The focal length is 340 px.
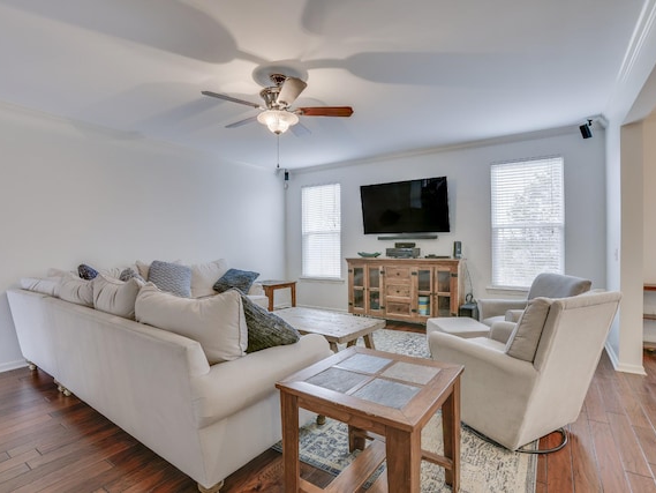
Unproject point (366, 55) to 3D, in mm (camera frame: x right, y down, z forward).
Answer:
(274, -1361, 2420)

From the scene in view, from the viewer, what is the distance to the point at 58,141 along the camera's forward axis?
12.0ft

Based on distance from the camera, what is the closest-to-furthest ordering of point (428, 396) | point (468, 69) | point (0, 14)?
1. point (428, 396)
2. point (0, 14)
3. point (468, 69)

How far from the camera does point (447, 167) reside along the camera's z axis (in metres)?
4.70

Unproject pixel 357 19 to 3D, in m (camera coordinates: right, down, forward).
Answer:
(0.18, -1.36, 2.03)

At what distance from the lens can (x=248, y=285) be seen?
4703 mm

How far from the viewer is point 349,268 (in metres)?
5.04

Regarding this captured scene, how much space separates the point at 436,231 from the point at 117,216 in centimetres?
407

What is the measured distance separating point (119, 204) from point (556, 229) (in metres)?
5.25

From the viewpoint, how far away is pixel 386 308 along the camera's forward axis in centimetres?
473

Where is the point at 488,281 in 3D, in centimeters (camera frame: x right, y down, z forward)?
(211, 45, 441)

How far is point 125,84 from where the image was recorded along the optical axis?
2.87 metres

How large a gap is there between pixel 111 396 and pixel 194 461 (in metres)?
0.86

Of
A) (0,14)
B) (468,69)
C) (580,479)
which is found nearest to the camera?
(580,479)

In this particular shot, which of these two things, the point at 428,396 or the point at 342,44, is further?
the point at 342,44

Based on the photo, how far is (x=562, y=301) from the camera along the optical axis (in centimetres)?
166

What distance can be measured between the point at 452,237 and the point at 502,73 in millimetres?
2402

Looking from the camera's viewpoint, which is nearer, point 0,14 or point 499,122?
point 0,14

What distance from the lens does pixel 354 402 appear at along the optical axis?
1.24 m

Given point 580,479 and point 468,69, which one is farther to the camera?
point 468,69

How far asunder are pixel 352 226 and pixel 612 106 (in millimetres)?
3504

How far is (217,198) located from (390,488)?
475 cm

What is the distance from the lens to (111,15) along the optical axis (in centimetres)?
200
